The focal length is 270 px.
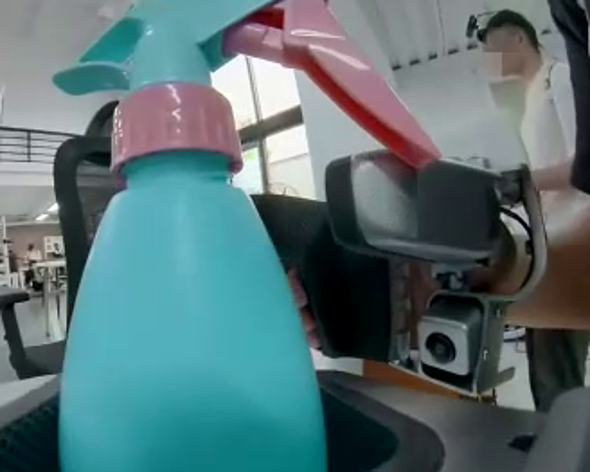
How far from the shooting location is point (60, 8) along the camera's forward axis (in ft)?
8.553

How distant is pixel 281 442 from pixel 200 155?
0.288 ft

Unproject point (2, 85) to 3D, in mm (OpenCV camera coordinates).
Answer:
(-4971, -3007, 2660)

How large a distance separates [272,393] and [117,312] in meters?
0.048

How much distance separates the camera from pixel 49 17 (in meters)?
2.610

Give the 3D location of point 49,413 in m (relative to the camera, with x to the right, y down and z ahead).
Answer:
(-0.070, 0.058, 0.051)

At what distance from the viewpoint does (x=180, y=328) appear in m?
0.062

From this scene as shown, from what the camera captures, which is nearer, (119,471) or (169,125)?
(119,471)

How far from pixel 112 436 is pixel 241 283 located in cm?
5.6

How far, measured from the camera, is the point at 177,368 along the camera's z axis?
2.29 inches

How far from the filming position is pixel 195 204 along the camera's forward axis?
0.253 feet

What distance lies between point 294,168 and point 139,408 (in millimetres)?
4547

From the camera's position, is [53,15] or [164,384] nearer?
[164,384]

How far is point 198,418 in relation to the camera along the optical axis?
0.056 meters

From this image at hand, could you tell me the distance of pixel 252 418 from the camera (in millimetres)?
62

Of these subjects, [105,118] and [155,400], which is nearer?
[155,400]

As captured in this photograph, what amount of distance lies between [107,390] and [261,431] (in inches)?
1.68

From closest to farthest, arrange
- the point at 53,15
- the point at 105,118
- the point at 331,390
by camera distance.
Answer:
the point at 331,390
the point at 105,118
the point at 53,15

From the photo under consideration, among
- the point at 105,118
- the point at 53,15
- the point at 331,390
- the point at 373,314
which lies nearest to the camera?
the point at 331,390

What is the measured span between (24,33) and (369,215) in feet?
20.367

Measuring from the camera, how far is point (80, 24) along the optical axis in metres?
3.131

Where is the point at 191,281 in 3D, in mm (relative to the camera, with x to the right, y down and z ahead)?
(-27, 12, 67)

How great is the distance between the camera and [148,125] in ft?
0.241
